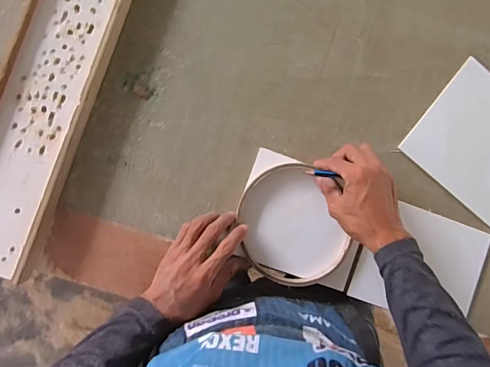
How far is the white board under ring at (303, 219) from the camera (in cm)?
53.9
